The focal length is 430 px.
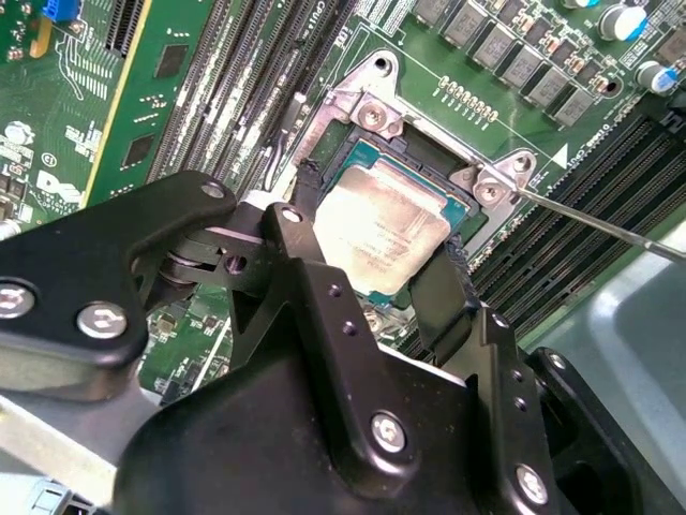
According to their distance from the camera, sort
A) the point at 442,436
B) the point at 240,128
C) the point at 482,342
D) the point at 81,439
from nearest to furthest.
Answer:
the point at 81,439 < the point at 442,436 < the point at 482,342 < the point at 240,128

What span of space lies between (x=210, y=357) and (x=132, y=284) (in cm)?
14.1

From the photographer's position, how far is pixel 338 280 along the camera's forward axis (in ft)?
0.29

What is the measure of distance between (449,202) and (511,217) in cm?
2.5

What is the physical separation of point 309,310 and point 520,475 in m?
0.04

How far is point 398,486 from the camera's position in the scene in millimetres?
59

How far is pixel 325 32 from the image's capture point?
4.77 inches

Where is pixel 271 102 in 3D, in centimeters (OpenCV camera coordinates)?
(-2.2, -4.8, 13.2)

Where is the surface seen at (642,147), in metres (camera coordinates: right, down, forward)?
(0.097, -0.035, 0.135)

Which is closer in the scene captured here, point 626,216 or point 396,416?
point 396,416

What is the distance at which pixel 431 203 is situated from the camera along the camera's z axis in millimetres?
141

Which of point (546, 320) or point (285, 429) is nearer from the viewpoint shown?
point (285, 429)

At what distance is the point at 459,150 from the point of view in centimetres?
13.2

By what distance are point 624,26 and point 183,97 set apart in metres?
0.12

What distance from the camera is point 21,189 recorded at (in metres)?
0.15

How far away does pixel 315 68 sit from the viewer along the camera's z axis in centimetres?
12.6

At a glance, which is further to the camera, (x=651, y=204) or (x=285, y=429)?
(x=651, y=204)

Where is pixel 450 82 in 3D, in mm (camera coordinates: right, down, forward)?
(33, -52, 127)

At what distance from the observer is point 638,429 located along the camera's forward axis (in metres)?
0.13

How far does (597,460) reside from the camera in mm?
91

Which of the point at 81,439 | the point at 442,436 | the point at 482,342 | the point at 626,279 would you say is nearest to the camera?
the point at 81,439

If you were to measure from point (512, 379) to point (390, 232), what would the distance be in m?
0.07
